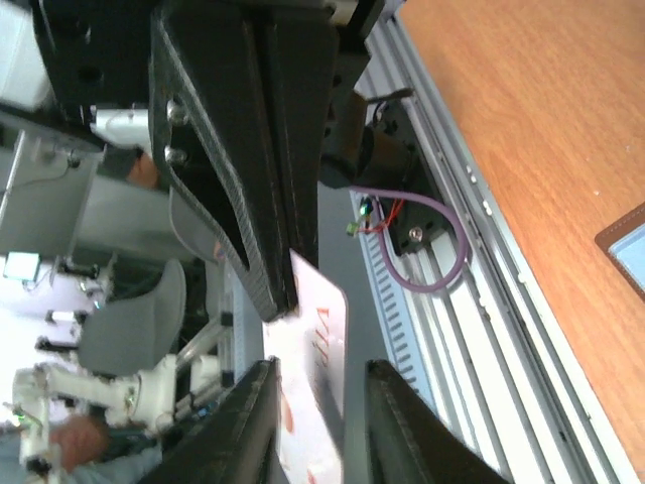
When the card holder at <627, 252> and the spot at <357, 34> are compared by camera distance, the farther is the card holder at <627, 252>.
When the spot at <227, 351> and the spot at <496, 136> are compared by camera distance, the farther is the spot at <227, 351>.
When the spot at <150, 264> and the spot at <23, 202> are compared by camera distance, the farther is the spot at <150, 264>.
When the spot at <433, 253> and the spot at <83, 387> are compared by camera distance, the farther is the spot at <83, 387>.
